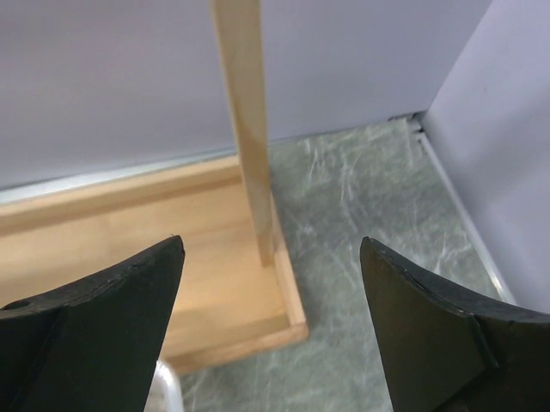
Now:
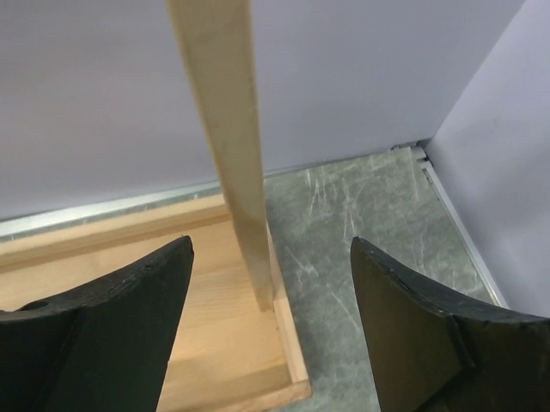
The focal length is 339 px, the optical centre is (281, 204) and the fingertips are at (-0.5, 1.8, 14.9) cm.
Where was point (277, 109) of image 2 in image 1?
[279, 76]
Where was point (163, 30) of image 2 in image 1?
out of view
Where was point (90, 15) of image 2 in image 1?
out of view
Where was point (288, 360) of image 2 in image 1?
[288, 307]
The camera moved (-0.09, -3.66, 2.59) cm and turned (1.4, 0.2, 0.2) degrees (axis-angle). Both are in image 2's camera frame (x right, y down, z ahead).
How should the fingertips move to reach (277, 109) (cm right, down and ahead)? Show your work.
In image 1: (279, 76)
Lens distortion: small
With the camera's turn undone = (279, 76) rotated by (-1.4, -0.2, -0.2) degrees = (277, 85)
Parallax in y = 85 - 109 = -24 px
Pixels from centre = 85 - 204 = -119 px
Depth = (focal length · move down - pixels from centre · move ahead) / parallax = (339 · (-3.66) - (-119) · 2.59) / (-24) = (-1240.74 - (-308.21)) / (-24) = -932.53 / (-24) = 38.9 cm
Right of the camera = (x - centre x) · depth / focal length = (277 - 281) · 38.9 / 339 = -0.5 cm
Down from the camera = (y - centre y) · depth / focal length = (109 - 204) · 38.9 / 339 = -10.9 cm
Offset = (right, down, depth) - fingertips = (-0.5, -10.9, 38.9) - (-0.5, 1.8, 14.9) = (0.0, -12.7, 24.0) cm
Between the fingers? no
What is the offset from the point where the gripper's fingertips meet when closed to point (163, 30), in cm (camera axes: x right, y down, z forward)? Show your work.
In image 1: out of view, so can't triangulate
Depth ≈ 27.6 cm
Right of the camera ≈ -9.7 cm
Down from the camera ≈ -14.3 cm
Offset = (right, down, depth) - fingertips = (-9.7, -14.3, 27.6) - (-0.5, 1.8, 14.9) = (-9.2, -16.1, 12.7) cm
Between the fingers? no
